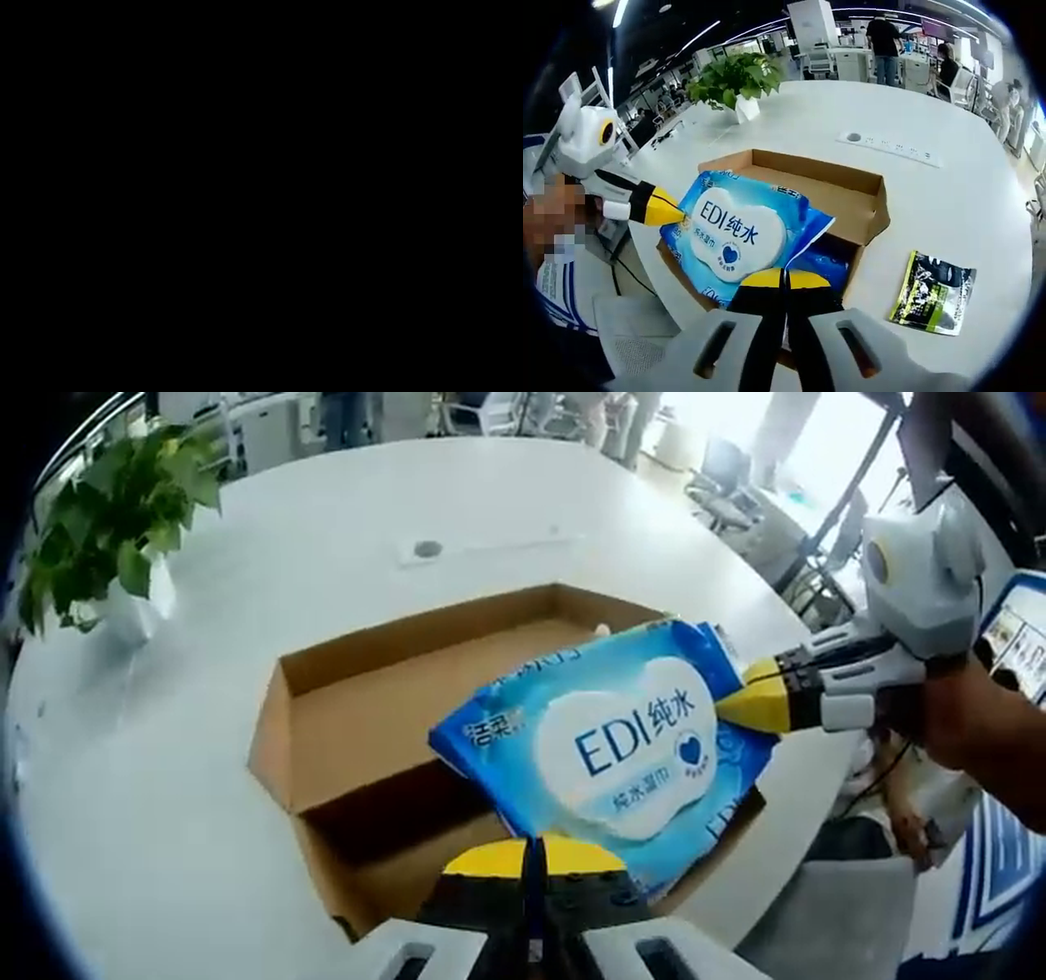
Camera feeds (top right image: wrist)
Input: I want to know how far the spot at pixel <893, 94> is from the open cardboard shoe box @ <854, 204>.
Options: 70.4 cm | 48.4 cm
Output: 70.4 cm
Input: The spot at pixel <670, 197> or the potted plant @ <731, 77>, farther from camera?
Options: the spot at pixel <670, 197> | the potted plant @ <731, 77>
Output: the potted plant @ <731, 77>
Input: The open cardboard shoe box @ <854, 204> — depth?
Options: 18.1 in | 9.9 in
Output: 9.9 in
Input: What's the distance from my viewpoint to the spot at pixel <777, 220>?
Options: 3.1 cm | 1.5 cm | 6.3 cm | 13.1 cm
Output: 13.1 cm
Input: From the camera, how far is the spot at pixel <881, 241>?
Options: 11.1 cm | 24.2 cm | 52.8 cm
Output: 24.2 cm
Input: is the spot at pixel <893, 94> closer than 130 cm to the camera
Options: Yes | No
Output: Yes
